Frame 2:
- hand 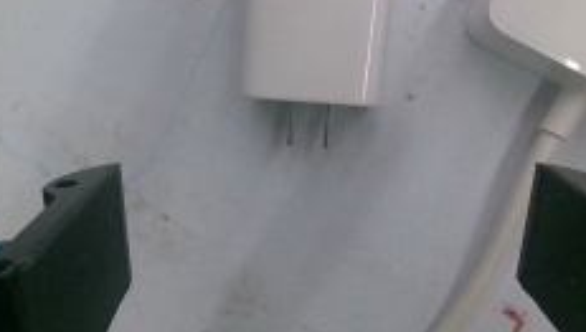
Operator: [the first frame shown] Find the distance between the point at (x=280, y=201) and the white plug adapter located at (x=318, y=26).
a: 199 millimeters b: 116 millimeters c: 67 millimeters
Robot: c
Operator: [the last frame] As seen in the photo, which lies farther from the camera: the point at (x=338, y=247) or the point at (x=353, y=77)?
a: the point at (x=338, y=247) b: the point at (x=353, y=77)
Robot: a
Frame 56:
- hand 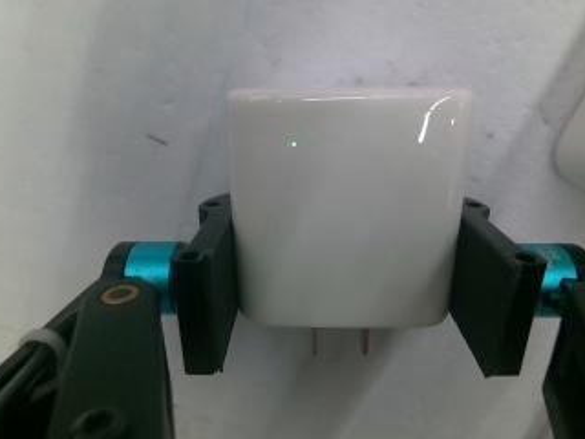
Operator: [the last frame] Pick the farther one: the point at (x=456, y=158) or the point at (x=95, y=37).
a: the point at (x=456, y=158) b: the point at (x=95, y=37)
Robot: b
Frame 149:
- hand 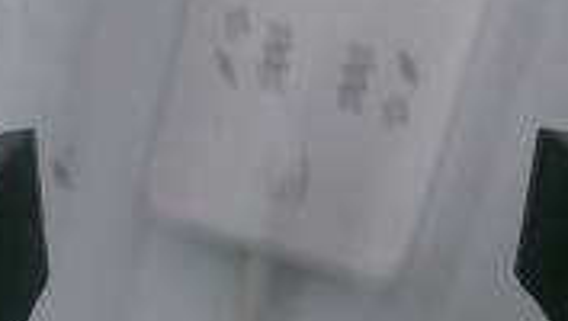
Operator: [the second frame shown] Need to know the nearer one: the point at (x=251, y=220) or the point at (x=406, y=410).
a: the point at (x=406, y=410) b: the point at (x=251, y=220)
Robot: b
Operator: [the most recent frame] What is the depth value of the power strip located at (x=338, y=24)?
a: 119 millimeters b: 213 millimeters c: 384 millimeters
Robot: b
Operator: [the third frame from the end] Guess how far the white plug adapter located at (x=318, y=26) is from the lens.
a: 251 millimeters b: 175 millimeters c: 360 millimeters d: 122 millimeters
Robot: b
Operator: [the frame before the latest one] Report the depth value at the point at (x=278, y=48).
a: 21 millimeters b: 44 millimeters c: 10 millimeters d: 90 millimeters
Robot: d
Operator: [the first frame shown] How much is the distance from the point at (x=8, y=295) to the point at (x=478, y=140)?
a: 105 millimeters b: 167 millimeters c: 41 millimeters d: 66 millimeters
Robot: b
